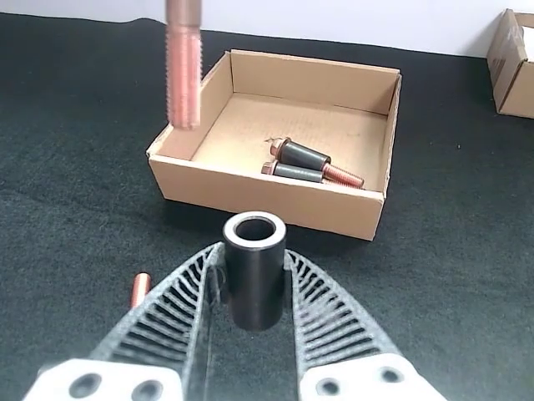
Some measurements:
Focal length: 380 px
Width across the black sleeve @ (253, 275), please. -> around 1.9 centimeters
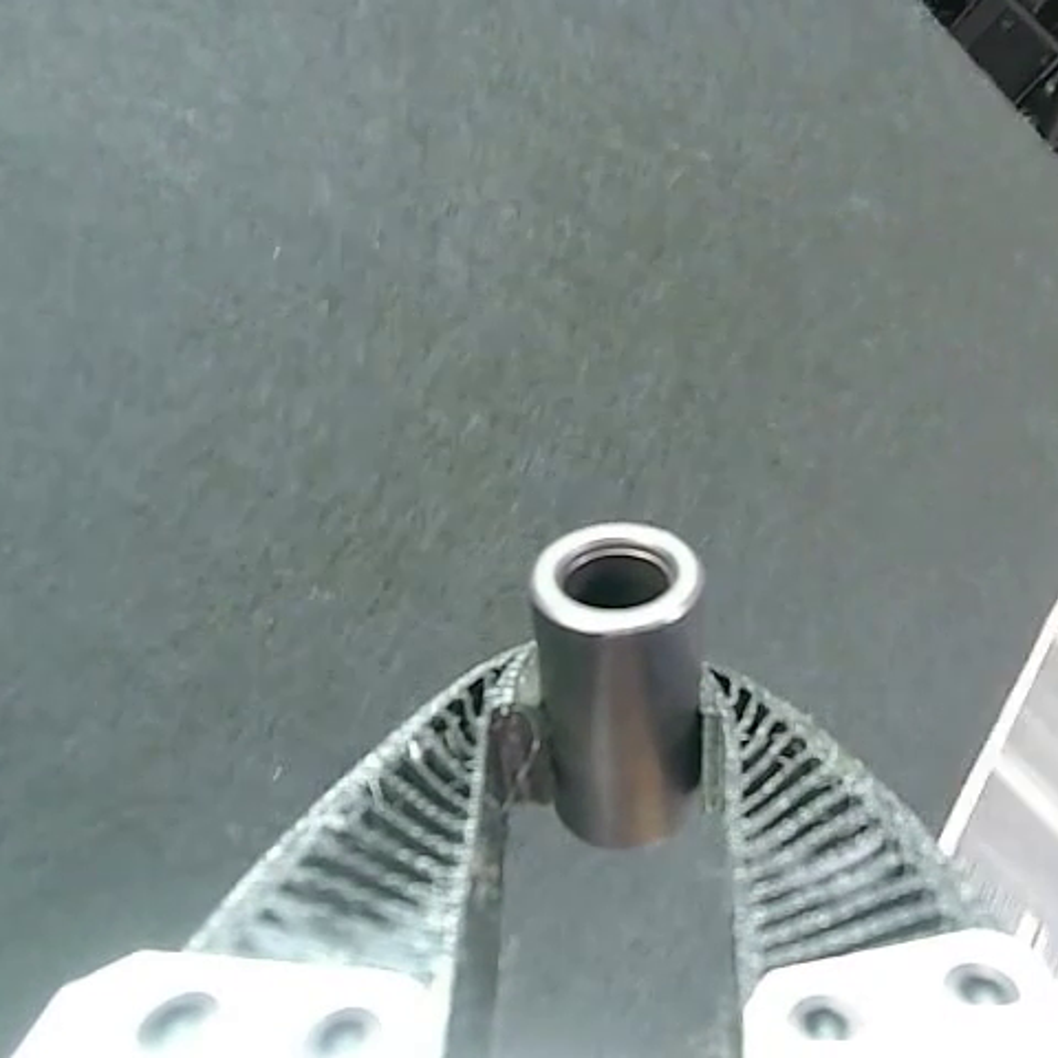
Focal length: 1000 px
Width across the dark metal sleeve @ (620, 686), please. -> around 1.8 centimeters
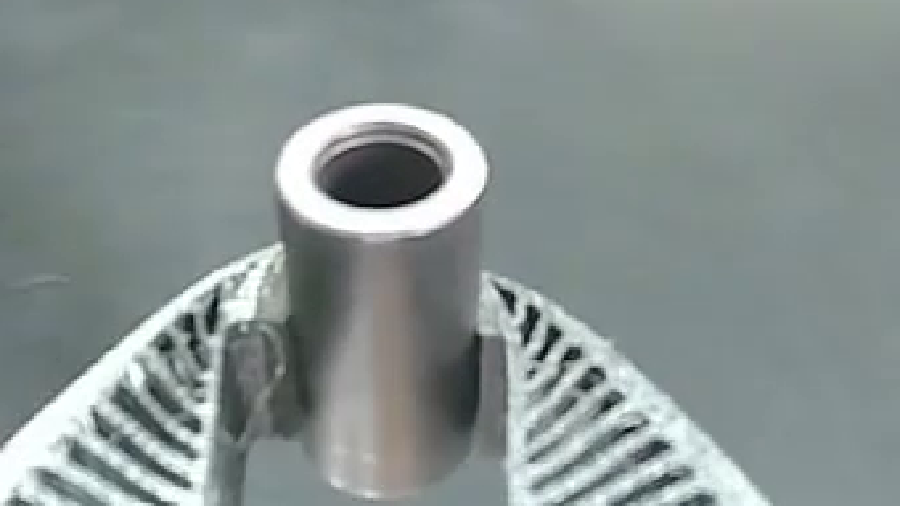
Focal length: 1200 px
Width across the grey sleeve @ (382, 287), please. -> around 1.9 centimeters
